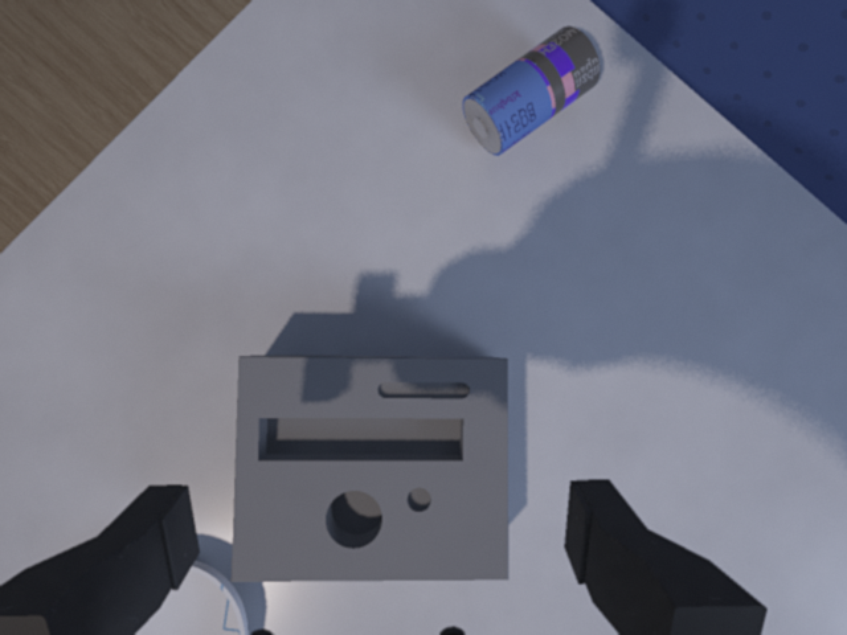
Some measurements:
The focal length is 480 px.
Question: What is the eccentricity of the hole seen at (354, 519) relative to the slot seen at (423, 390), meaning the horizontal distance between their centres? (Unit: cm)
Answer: 6.2 centimetres

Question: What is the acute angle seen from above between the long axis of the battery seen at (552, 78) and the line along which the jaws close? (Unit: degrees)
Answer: 36 degrees

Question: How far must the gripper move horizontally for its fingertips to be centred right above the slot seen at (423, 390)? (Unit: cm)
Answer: 3.3 centimetres

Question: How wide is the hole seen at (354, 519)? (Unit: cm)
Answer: 2.4 centimetres

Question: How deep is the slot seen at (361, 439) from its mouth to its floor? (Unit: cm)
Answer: 1.3 centimetres

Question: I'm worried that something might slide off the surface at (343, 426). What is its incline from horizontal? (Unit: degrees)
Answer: 0 degrees

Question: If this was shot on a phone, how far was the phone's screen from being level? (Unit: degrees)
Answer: 4 degrees

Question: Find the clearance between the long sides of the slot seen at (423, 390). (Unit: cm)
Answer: 0.7 centimetres

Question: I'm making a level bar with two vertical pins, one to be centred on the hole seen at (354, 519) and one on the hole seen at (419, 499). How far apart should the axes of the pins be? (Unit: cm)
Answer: 2.9 centimetres

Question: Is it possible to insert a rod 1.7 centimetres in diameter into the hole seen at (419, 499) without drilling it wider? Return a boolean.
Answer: false

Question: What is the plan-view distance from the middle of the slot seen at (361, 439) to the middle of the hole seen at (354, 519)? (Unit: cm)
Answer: 3.4 centimetres

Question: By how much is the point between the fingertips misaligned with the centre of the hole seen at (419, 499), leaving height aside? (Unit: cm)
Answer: 2.1 centimetres

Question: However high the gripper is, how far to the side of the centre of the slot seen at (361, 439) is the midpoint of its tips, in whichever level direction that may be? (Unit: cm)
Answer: 1.5 centimetres

